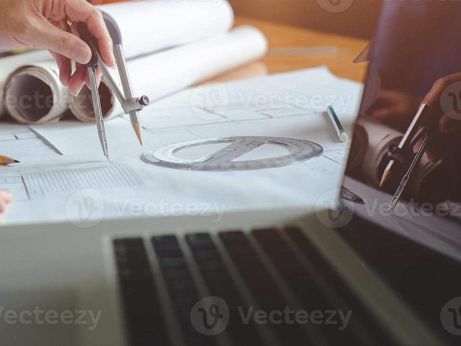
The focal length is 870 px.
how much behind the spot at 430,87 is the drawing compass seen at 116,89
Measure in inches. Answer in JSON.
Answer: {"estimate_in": 10.3}
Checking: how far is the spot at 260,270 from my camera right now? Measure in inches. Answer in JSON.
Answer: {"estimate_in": 25.8}
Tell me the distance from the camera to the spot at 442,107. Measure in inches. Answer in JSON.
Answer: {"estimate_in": 26.8}
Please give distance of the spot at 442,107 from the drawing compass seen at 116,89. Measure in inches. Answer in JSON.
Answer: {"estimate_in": 14.8}
